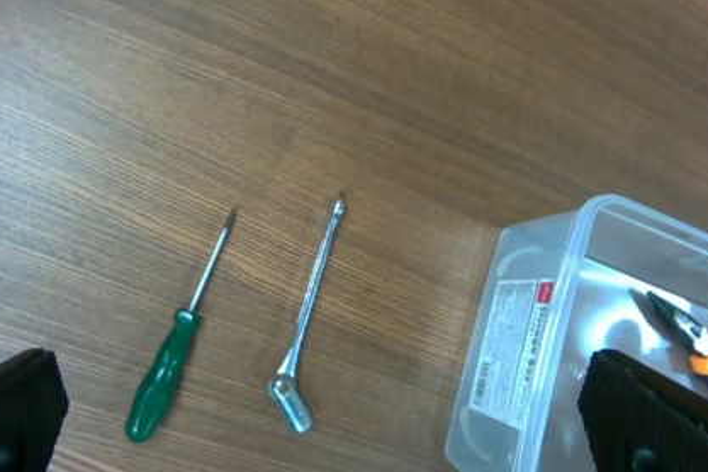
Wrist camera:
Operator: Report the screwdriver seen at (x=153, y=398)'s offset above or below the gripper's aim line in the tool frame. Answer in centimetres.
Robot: 17.0 cm down
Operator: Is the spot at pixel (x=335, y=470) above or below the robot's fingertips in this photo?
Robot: below
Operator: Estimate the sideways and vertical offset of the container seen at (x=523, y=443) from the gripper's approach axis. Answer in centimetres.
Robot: 9.6 cm to the right, 15.8 cm down
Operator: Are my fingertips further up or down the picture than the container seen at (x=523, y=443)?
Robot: up
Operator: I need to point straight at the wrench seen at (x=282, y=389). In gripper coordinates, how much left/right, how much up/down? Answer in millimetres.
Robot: 26 mm to the left, 185 mm down
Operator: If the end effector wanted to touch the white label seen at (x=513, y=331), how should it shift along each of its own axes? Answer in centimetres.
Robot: 10.7 cm to the right, 14.3 cm down, 17.4 cm forward
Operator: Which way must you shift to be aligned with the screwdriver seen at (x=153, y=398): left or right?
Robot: left
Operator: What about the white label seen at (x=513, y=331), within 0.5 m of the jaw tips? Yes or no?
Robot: yes
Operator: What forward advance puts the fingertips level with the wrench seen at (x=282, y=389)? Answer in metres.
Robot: 0.170 m
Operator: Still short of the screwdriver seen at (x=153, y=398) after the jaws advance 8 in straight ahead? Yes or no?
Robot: no
